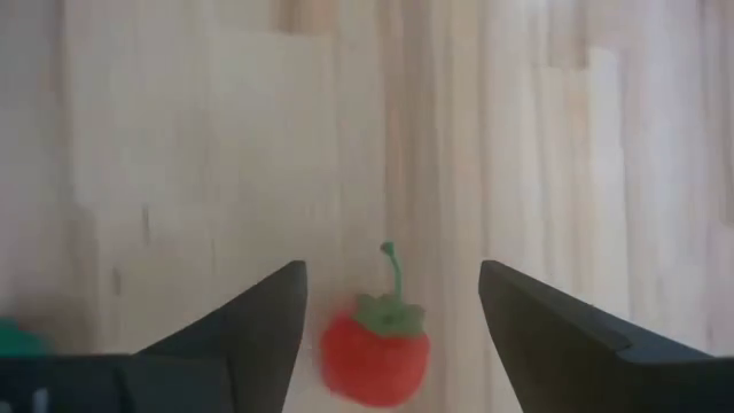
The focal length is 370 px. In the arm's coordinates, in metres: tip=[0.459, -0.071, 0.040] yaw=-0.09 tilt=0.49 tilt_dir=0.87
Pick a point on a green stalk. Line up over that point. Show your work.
Green stalk: pixel (397, 278)
Spot straight below the gripper: (355, 256)
Error right in the image ≈ 0.019 m
Error up in the image ≈ -0.010 m
Image right, in the arm's axes = (cos(yaw), sin(yaw)) = (cos(-0.09), sin(-0.09)) = (0.996, -0.090)
Image up, in the arm's axes = (-sin(yaw), cos(yaw)) = (0.090, 0.996)
Move = error right · image right + error up · image up = 0.019 · (0.996, -0.090) + (-0.010) · (0.090, 0.996) = (0.018, -0.012) m
Target = tip + move = (0.459, -0.071) + (0.018, -0.012) = (0.477, -0.083) m
Length of the move = √(0.018² + (-0.012)²) = 0.022 m
Lined up before moving (within 0.02 m)? 0.022 ≥ 0.02, so no
